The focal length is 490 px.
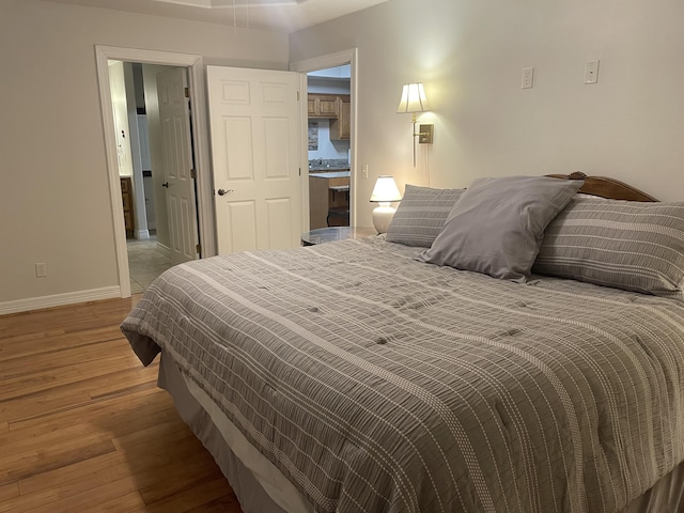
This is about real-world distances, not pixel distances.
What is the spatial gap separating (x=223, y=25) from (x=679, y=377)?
445 cm

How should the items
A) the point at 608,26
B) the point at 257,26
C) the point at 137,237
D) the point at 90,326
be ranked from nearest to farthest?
the point at 608,26 < the point at 90,326 < the point at 257,26 < the point at 137,237

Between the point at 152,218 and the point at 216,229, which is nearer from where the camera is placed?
the point at 216,229

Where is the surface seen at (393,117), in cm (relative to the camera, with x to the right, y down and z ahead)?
(40, -107, 374)

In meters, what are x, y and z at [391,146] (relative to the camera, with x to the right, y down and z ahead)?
(0.39, -0.85, 3.80)

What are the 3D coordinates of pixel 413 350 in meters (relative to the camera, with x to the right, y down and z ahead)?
(0.20, 0.26, 1.34)

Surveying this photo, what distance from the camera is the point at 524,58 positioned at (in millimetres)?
2785

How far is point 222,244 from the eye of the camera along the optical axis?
4.66m

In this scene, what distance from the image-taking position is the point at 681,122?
2207mm

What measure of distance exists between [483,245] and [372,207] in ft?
6.58

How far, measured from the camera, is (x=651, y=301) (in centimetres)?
175

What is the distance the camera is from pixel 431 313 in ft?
5.43

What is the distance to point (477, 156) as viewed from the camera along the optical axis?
3.14 metres

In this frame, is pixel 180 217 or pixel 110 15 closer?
pixel 110 15

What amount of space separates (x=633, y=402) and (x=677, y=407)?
26 cm

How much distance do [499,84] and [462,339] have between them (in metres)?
2.09

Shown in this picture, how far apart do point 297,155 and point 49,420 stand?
3270 mm

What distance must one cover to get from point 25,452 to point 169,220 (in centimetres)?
354

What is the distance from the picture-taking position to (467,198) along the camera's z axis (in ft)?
7.98

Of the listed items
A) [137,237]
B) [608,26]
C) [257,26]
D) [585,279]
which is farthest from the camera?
[137,237]

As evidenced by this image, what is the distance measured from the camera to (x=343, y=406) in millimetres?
1145

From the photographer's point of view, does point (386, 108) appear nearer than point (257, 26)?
Yes

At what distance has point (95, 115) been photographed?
4.07 metres
